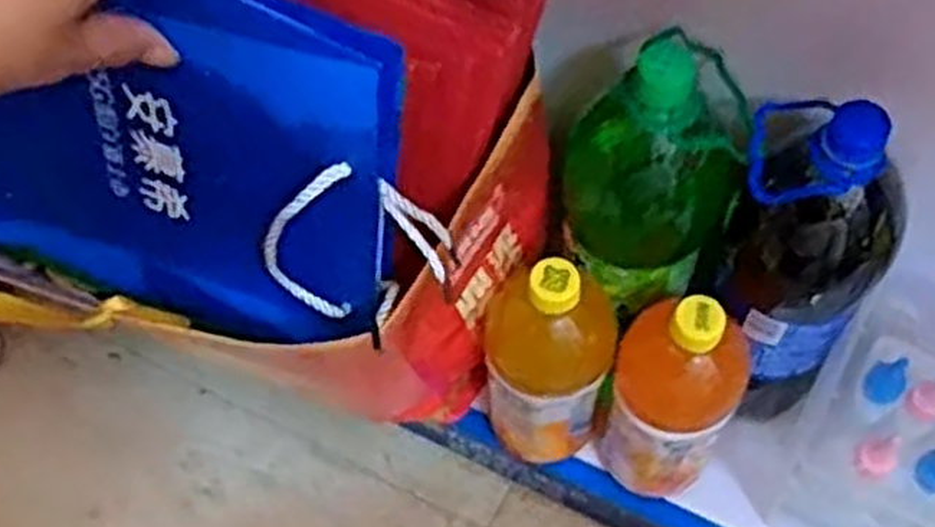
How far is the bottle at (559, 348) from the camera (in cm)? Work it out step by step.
Edges: (573, 263), (511, 454)
Physical size ~ 13.4 cm
Size in the image = sqrt((573 - 511)**2 + (454 - 263)**2) = 201 px
Focal length ~ 1030 px
Depth = focal length * physical size / size in the image = 1030 * 13.4 / 201 = 68.7 cm
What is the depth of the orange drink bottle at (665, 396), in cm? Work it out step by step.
Edges: (720, 304), (617, 483)
Physical size ~ 13.7 cm
Size in the image = sqrt((720 - 617)**2 + (483 - 304)**2) = 207 px
Depth = focal length * physical size / size in the image = 1030 * 13.7 / 207 = 68.2 cm
